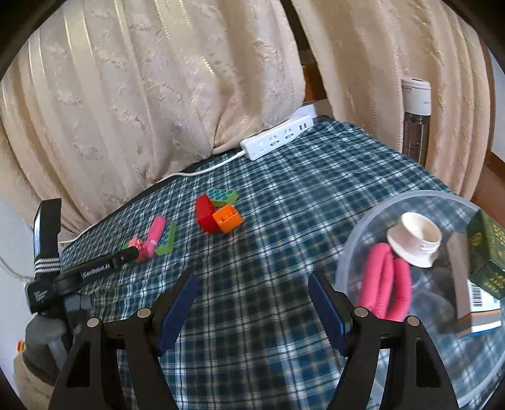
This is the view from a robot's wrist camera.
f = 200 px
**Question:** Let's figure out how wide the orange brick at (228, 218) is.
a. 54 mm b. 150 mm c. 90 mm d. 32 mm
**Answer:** d

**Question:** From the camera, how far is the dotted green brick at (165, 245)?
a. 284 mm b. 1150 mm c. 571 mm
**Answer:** a

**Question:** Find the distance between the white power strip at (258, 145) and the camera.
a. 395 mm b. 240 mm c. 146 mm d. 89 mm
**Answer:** a

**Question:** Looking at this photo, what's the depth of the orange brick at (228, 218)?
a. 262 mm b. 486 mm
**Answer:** a

